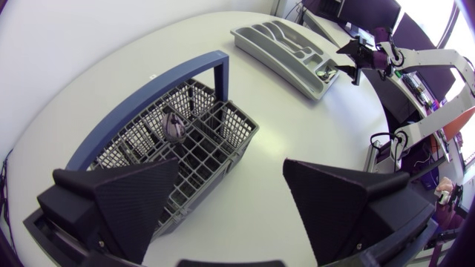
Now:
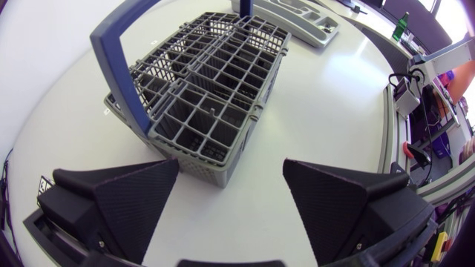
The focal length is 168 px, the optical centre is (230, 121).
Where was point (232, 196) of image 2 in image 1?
[207, 240]
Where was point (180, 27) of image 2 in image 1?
[173, 96]
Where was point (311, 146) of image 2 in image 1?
[279, 207]
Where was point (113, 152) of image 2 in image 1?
hidden
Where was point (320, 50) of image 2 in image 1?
[314, 103]
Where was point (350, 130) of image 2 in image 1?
hidden
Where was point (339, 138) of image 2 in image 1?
hidden
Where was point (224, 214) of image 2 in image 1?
[199, 252]
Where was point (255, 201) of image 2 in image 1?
[224, 245]
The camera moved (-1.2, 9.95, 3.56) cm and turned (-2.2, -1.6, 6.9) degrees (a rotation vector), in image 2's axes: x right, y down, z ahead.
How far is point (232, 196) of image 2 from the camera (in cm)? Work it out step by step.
In image 1: (207, 240)
Lens distortion: too large to triangulate
Depth by eye ≈ 21.0 cm
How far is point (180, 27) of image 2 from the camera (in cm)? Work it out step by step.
In image 1: (173, 96)
Lens distortion: too large to triangulate
Depth by eye ≈ 20.9 cm
